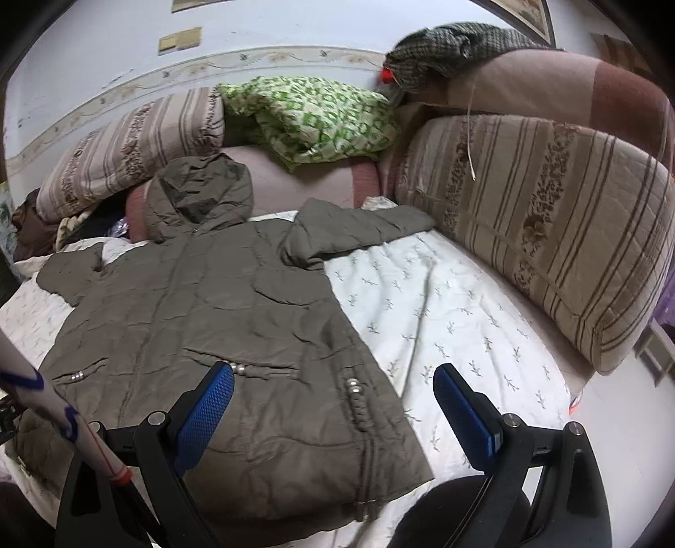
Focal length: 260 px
hey which is further back, the spot at pixel column 376, row 347 or the sheet seen at column 443, row 304
Reply in plain English.
The sheet seen at column 443, row 304 is deeper.
Depth reading at the large striped cushion seen at column 548, row 223? Reply in plain English.
Roughly 30.1cm.
How far back from the lens is the spot at pixel column 235, row 410? Reply in plain English.
20.7cm.
How much distance separates the camera from the spot at pixel column 203, row 307? Reply in plain English.
Depth: 33.4cm.
